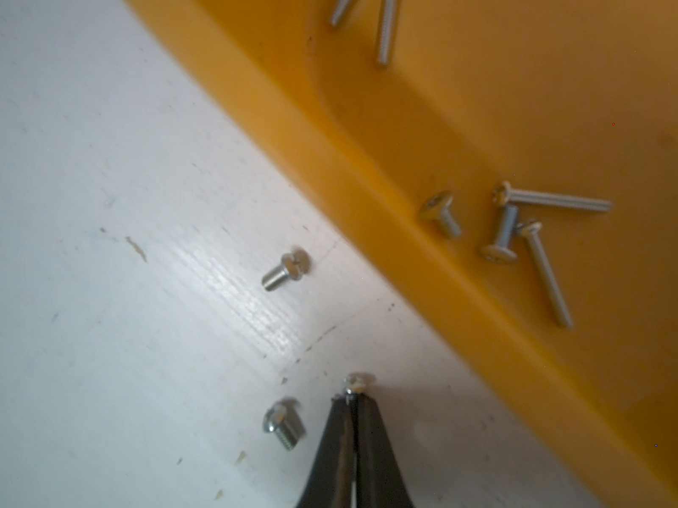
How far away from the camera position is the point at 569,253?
8.1 cm

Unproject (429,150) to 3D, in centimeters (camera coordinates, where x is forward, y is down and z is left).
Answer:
(8.3, -2.8, -2.7)

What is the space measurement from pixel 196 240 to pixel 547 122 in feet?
0.36

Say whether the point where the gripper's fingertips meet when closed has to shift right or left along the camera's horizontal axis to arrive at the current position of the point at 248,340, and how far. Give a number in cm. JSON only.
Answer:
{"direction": "left", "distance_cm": 3.2}

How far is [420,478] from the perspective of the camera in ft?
0.29

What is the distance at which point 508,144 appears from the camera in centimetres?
8.1

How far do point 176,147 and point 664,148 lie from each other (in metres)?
0.14

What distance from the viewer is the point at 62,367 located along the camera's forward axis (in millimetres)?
99

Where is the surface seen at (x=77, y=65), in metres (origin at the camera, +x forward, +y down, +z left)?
(0.090, -0.055, 0.081)

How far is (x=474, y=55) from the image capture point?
8.0 cm

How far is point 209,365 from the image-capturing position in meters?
0.09

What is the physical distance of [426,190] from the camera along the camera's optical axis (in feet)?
0.28

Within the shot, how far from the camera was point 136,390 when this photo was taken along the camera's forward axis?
0.319ft

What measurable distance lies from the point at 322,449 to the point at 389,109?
89mm

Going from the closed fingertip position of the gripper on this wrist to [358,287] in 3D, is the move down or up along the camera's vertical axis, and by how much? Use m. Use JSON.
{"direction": "up", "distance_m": 0.041}

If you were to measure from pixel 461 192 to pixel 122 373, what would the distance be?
0.401 feet

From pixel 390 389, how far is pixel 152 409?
0.261 feet

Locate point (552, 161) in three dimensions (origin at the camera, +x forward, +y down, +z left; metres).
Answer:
(0.080, -0.025, -0.061)

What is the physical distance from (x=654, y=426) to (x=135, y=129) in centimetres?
17.9

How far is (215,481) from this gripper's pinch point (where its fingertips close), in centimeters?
5.0

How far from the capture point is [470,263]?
83 millimetres

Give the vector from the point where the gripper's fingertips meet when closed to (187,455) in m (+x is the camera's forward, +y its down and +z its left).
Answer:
(0.002, 0.013, 0.054)
